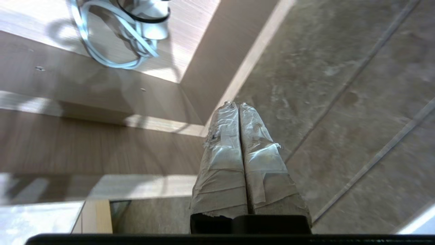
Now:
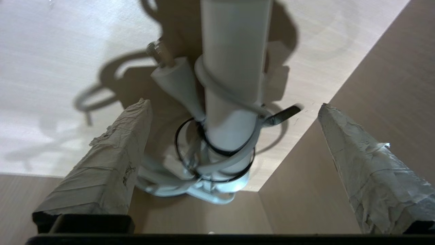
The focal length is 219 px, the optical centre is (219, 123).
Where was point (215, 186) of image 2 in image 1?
[141, 38]
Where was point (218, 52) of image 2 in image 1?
out of view
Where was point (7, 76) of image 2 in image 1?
out of view
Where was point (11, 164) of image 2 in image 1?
out of view
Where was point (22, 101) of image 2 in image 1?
out of view
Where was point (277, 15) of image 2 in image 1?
out of view
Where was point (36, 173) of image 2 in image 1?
out of view
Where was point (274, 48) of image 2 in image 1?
out of view
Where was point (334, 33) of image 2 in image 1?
out of view
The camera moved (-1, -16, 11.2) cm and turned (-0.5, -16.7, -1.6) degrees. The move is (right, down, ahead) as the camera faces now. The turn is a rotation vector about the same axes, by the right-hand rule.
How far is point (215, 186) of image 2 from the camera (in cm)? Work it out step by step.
Same point in image 1: (141, 38)
Lens distortion: small
Without the rotation = (141, 38) rotated by (0.5, 16.7, 1.6) degrees = (210, 39)
Shift in y = 39 - 186 = -147 px
Pixels from centre = 39 - 123 = -84 px
Depth = (focal length * move down - pixels from centre * move ahead) / shift = (219 * (-16) - (-84) * 11.2) / (-147) = (-3504 - (-940.8)) / (-147) = -2563.2 / (-147) = 17.4 cm
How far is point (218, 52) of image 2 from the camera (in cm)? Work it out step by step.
Same point in image 1: out of view, so can't triangulate
Depth: about 10.5 cm
